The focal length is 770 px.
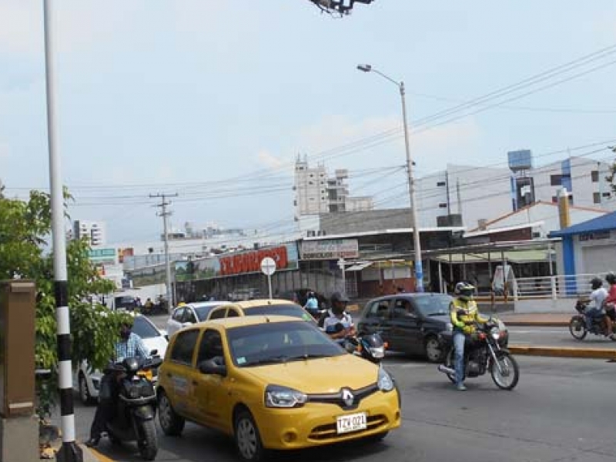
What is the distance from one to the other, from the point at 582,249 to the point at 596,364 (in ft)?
60.6

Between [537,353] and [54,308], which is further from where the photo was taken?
[537,353]

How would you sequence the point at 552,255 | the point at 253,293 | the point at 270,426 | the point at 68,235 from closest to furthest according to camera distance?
the point at 270,426, the point at 68,235, the point at 552,255, the point at 253,293

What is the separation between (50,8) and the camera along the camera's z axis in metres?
8.82

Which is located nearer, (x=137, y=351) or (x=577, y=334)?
(x=137, y=351)

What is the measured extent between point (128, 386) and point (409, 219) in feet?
178

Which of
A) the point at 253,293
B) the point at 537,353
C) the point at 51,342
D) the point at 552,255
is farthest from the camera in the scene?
the point at 253,293

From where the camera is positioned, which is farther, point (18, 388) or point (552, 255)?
point (552, 255)

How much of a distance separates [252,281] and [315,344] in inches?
1852

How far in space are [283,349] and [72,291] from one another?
8.20 feet

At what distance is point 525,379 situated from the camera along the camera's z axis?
12706 millimetres

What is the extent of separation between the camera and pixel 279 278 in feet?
172

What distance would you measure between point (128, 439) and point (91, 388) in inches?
185

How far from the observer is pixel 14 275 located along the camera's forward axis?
900 cm

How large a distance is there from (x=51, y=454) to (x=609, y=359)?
33.8 feet

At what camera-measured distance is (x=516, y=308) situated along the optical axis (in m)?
31.6

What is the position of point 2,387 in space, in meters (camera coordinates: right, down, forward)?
(-3.13, 1.62, 8.23)

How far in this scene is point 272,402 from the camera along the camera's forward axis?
7.59m

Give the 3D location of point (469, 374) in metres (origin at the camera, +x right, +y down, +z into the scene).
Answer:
(2.53, 2.26, 11.98)

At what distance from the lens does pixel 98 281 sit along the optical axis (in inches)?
365

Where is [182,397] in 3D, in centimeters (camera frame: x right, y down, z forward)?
(-151, 202, 952)

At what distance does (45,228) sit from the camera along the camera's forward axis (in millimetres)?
9330

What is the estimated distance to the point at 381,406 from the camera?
786cm
